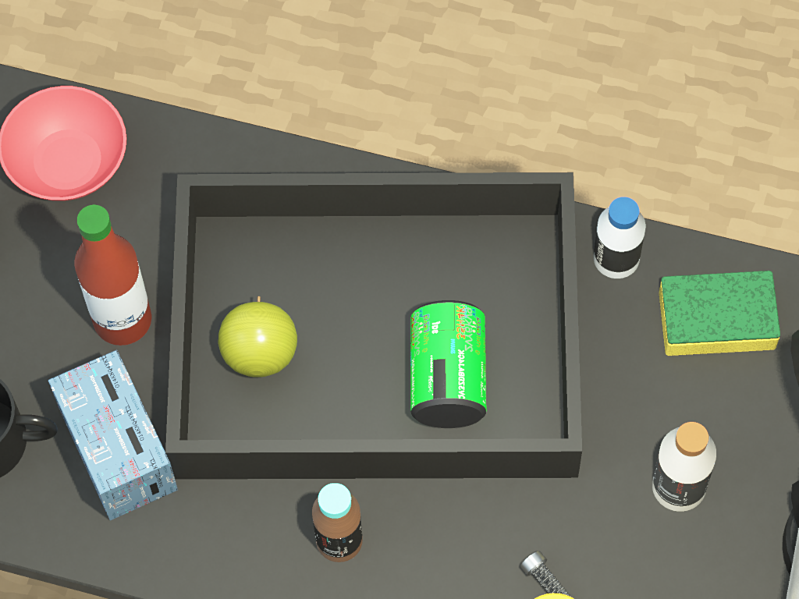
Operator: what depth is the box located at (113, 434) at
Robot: about 2.35 meters
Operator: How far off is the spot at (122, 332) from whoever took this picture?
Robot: about 2.44 meters
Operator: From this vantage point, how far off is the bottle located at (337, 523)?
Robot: about 2.29 meters
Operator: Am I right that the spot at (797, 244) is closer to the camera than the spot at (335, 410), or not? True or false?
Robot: false
